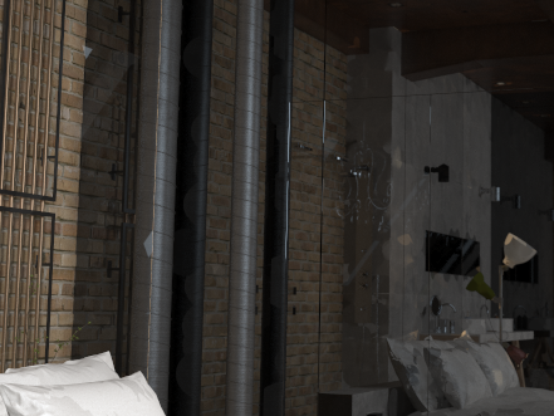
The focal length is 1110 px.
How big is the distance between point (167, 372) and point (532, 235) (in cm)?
193

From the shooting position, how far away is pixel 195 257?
18.9 ft

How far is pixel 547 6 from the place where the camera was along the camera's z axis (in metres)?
5.07

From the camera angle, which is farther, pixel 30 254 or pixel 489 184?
pixel 489 184

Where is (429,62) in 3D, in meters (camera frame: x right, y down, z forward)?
(0.73, -0.70, 5.30)

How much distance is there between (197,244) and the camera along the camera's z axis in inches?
227

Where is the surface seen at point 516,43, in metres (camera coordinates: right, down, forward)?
(1.12, -0.77, 5.11)

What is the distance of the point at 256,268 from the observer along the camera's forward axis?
561cm

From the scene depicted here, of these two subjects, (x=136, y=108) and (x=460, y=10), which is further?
(x=460, y=10)

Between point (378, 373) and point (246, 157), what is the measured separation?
1.21m

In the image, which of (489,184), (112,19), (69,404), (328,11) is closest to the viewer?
(69,404)

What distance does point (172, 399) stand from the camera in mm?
5750

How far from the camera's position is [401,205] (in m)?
5.30

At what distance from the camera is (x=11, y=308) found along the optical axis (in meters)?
4.01

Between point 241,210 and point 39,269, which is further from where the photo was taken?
point 241,210

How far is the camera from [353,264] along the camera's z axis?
5.38 meters

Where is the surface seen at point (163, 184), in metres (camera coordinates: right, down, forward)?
(-0.56, -0.12, 5.63)

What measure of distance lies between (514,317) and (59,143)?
7.10ft

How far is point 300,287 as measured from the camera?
549 centimetres

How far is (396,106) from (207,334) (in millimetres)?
1501

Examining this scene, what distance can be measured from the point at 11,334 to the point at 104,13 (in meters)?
1.36

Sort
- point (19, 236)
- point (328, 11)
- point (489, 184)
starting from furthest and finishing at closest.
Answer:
point (328, 11)
point (489, 184)
point (19, 236)

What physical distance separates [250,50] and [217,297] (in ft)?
4.11
